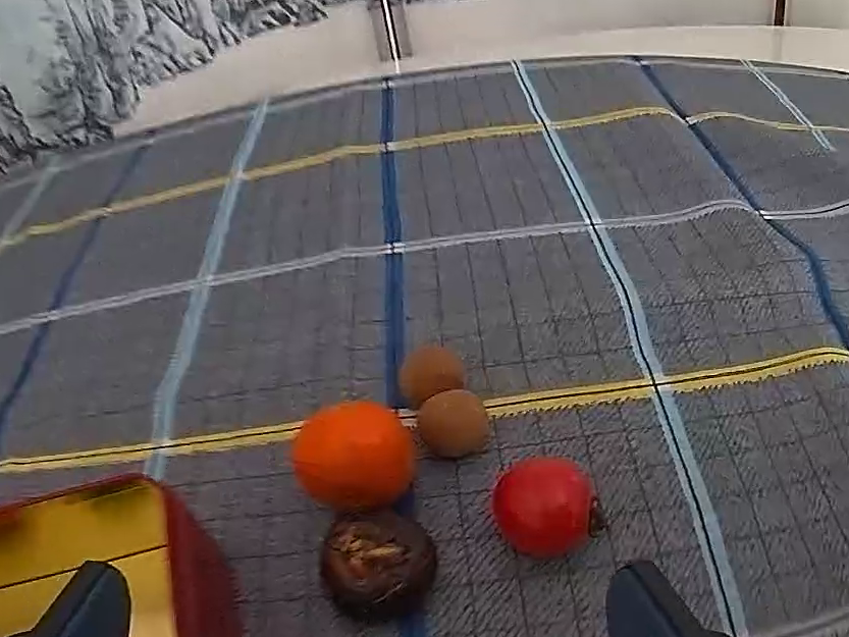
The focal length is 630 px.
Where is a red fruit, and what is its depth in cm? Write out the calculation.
Pixel: (541, 506)
Opposite edges: (492, 523), (595, 490)
Size in pixels = √((595 - 492)² + (523 - 490)²) = 108 px
Physical size ≈ 3.4 cm
Depth = focal length × physical size / size in pixels = 630 × 3.4 / 108 = 19.8 cm
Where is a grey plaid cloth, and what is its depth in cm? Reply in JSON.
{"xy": [779, 416], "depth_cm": 20.9}
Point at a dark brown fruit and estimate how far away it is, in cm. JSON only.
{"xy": [377, 563], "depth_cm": 18.5}
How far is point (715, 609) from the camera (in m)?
0.17
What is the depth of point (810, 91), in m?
0.37
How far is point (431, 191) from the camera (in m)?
0.34
